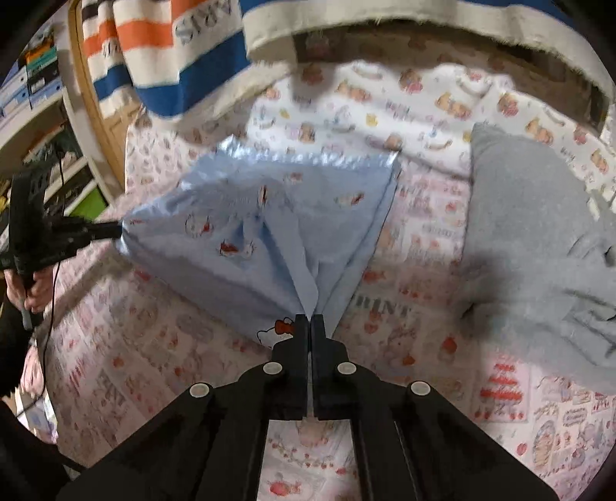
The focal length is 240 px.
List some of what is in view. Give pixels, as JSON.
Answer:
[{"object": "pants", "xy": [270, 231]}, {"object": "folded grey garment", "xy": [531, 231]}]

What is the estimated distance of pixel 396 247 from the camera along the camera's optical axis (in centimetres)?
19.5

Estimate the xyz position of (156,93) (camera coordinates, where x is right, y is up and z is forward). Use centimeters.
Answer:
(-24.4, 27.0, 24.9)

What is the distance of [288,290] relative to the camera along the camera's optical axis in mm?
153

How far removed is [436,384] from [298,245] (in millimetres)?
137

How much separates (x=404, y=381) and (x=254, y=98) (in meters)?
0.39

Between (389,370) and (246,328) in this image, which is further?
(246,328)

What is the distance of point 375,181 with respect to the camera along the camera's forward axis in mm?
244

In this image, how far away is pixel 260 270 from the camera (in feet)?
0.54

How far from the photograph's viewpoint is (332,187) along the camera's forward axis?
257 mm

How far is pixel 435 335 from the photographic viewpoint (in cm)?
13.8

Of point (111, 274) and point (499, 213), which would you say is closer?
point (499, 213)

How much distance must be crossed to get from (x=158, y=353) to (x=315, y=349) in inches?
5.60

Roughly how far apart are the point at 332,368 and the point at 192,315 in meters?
0.14

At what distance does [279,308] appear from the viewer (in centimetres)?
14.7

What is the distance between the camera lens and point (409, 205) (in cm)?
23.2

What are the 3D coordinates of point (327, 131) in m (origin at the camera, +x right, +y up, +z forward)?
(0.027, 0.185, 0.299)

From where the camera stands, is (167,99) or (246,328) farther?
(167,99)
